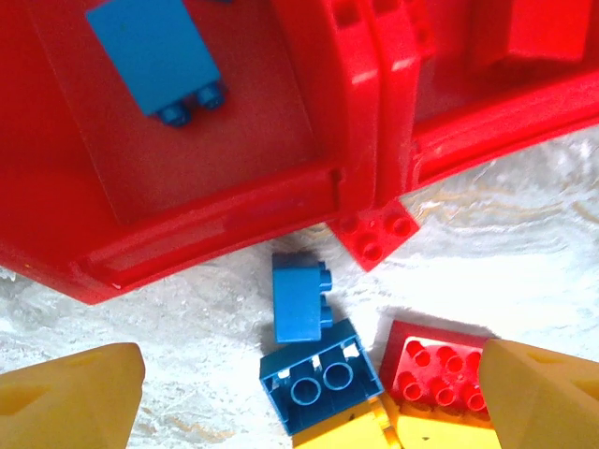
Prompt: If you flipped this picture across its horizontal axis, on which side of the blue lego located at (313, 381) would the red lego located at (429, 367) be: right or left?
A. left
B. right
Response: B.

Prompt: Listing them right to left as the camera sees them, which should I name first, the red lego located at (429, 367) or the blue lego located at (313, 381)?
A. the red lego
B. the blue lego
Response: A.

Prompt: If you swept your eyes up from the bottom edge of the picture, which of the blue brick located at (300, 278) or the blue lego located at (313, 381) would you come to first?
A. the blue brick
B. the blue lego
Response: B.

